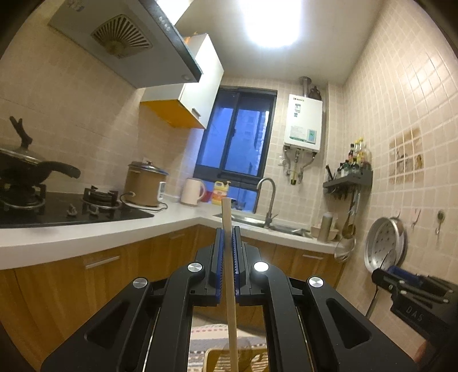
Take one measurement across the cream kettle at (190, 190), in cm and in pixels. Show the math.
True size: about 20.0 cm
Edges: (182, 189), (204, 194)
Size in the image = sqrt((204 - 182)^2 + (194 - 189)^2) = 23 px
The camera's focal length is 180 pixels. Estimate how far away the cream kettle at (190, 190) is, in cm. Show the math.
Distance = focal length * true size / size in the image = 180 * 20.0 / 23 = 156.5 cm
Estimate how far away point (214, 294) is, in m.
0.067
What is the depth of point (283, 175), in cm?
156.8
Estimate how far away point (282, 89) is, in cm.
161.2
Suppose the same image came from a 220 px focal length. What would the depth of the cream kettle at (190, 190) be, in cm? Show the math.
Distance = focal length * true size / size in the image = 220 * 20.0 / 23 = 191.3 cm
